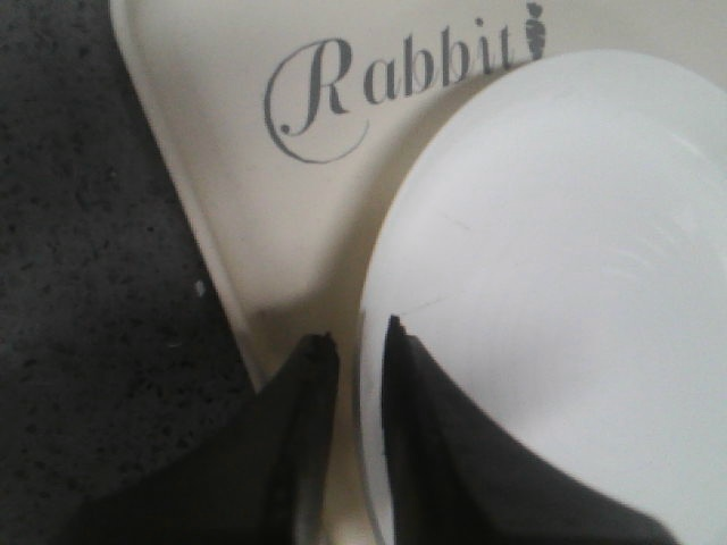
Comparing point (x=95, y=285) and point (x=698, y=112), the more distant object is point (x=698, y=112).
The camera is separated from point (x=468, y=173) by 157 mm.
The 3D distance between point (x=468, y=173) and point (x=698, y=112) comes to 84 mm.
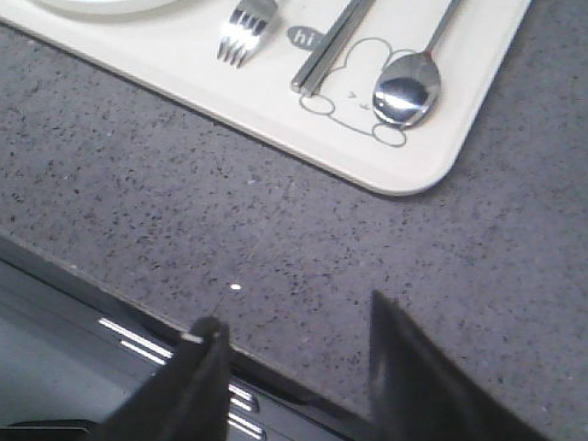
Comparing point (x=254, y=39) and point (x=290, y=272), the more distant object is point (x=254, y=39).
The camera is separated from point (x=51, y=392) by 968 mm.
The 3D distance between point (x=43, y=4) and point (x=476, y=197) comes to 292 mm.
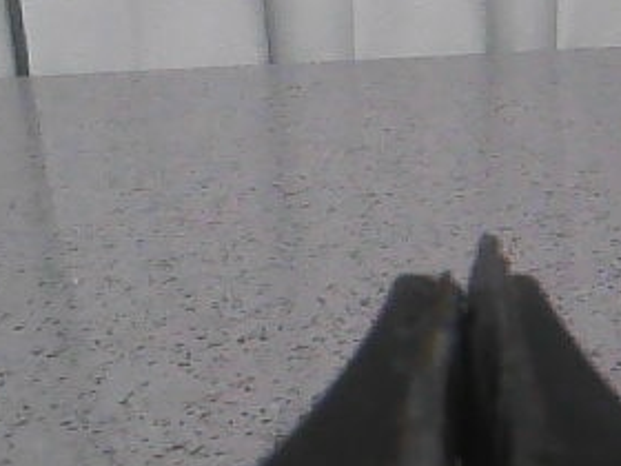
Comparing point (x=471, y=389) and point (x=247, y=362), the more distant object is point (x=247, y=362).
The camera is separated from point (x=322, y=300) by 389 mm.
The 3D distance between point (x=471, y=389) and point (x=280, y=353) comes to 252 mm.
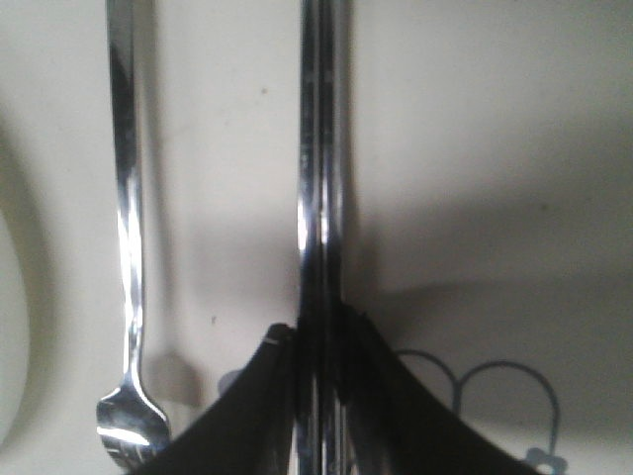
Comparing point (x=537, y=46) and point (x=380, y=416), the more distant object is point (x=537, y=46).
The camera is separated from point (x=630, y=434) by 111 mm.
The 3D distance between point (x=576, y=330) and point (x=221, y=437) comes to 83 mm.
